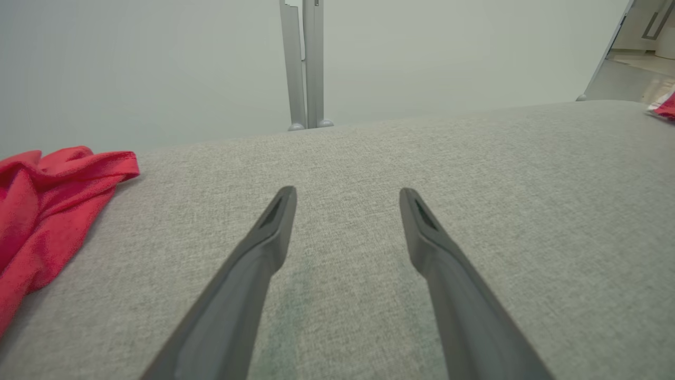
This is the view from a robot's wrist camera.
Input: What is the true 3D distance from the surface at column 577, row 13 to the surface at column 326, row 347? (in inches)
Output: The distance is about 40.0 inches.
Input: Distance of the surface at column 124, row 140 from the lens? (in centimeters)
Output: Somewhere near 48.1 centimeters.
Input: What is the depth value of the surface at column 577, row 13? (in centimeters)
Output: It's roughly 66.7 centimeters from the lens.
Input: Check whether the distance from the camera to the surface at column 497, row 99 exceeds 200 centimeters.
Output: No
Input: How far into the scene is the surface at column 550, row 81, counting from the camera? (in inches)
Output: Roughly 30.4 inches from the viewpoint.
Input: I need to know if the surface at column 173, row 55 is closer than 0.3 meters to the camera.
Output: No
